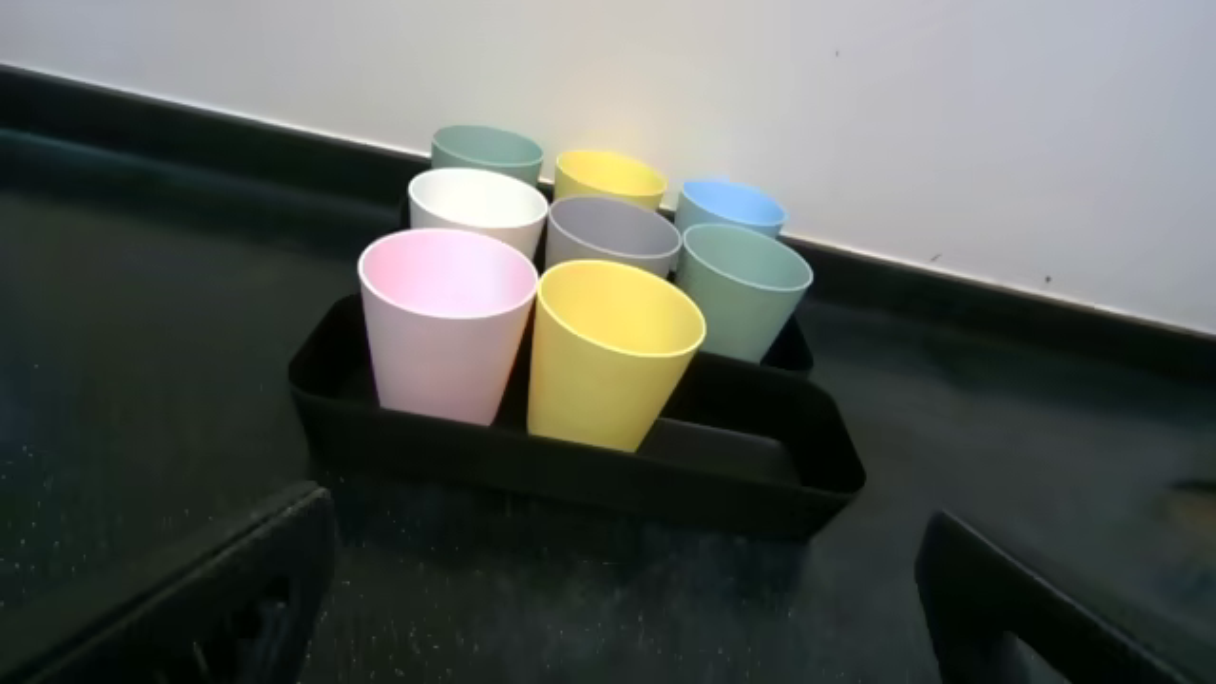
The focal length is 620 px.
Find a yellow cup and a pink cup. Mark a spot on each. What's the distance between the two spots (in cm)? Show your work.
Yellow cup: pixel (605, 312), depth ≈ 33.4 cm
Pink cup: pixel (449, 282), depth ≈ 31.3 cm
Gap in the image plane ≈ 8.1 cm
Depth gap = 33.4 − 31.3 = 2.1 cm
Total distance = √(gap in the image plane² + depth gap²) = √(8.1² + 2.1²) = 8.4 cm
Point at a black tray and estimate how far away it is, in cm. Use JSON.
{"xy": [741, 420], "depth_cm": 36.3}
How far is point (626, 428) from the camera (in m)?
0.294
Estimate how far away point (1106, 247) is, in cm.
55.8
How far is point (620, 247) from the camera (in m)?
0.407
